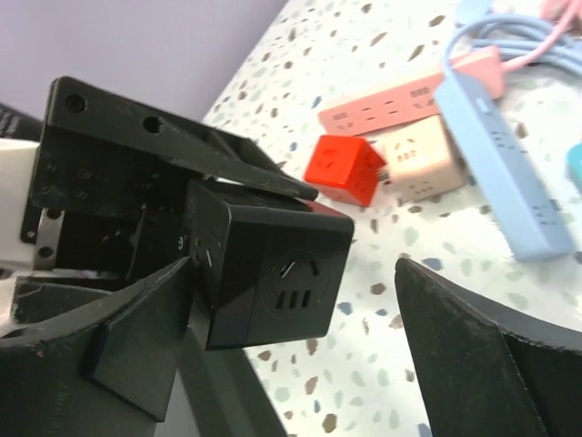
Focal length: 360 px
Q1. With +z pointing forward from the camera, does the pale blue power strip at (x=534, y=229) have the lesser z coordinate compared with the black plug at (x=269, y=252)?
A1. no

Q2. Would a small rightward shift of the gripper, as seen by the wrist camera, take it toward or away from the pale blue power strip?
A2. toward

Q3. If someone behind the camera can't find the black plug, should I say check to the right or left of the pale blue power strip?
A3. left

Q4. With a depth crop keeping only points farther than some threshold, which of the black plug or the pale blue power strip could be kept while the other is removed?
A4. the pale blue power strip

